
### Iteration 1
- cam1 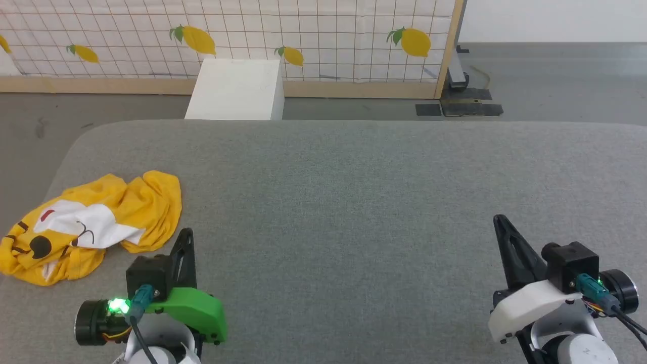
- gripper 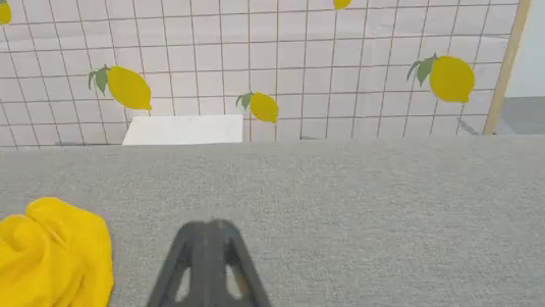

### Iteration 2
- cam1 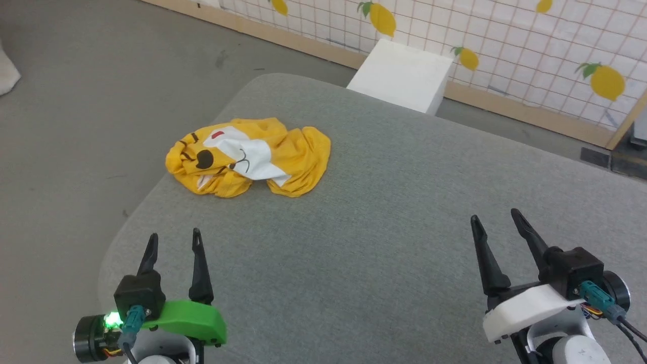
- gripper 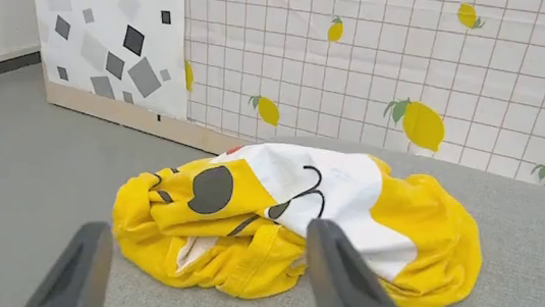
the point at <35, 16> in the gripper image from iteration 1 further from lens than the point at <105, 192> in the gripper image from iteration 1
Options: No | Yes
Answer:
Yes
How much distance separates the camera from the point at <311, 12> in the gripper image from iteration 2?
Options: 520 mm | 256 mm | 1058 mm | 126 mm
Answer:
1058 mm
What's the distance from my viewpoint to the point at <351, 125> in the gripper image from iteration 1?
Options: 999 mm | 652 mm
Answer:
999 mm
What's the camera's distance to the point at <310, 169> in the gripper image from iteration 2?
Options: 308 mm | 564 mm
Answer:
308 mm
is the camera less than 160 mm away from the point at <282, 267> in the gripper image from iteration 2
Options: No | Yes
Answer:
No
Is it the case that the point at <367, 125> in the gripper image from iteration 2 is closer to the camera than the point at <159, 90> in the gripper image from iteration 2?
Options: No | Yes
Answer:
Yes
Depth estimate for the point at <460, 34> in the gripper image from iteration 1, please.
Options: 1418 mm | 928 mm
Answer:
928 mm
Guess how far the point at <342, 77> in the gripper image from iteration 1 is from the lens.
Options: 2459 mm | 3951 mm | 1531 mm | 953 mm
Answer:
953 mm
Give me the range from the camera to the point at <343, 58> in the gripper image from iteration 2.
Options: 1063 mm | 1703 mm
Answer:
1063 mm
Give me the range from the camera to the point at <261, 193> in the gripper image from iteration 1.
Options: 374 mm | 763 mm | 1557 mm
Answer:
374 mm
